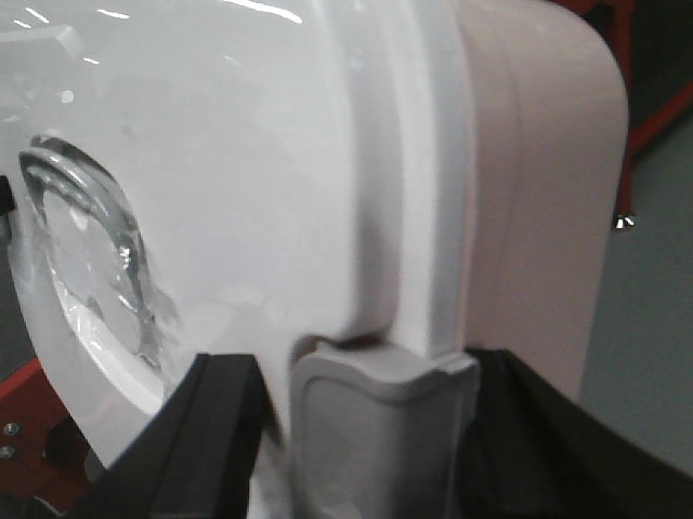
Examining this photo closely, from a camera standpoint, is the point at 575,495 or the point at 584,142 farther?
the point at 584,142

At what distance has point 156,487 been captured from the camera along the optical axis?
74 millimetres

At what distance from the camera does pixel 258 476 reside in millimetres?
123

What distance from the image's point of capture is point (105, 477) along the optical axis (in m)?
0.076

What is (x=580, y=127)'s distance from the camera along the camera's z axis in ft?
0.347

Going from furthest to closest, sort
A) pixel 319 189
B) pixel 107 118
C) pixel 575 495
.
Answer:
pixel 107 118
pixel 319 189
pixel 575 495

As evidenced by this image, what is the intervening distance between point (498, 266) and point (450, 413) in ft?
0.096

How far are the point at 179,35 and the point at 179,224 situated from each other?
0.042 m

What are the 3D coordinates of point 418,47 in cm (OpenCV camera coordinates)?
(1.1, -3.1, 8.5)

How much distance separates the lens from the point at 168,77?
11.7cm

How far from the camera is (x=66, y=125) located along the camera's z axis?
16.9cm

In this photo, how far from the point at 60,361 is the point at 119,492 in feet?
0.923

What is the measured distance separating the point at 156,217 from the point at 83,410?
0.226 m

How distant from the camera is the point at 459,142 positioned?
0.088m

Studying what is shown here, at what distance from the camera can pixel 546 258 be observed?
0.114 metres

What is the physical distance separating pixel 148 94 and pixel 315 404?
76 millimetres

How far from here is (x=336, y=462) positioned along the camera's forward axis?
0.317ft

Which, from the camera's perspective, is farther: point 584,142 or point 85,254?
point 85,254

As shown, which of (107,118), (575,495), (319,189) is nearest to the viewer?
(575,495)

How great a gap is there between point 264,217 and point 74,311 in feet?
0.586

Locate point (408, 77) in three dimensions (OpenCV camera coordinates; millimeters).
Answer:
(10, -27, 86)

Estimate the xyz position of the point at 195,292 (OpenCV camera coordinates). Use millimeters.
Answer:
(-37, 12, 132)

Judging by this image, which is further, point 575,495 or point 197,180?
point 197,180
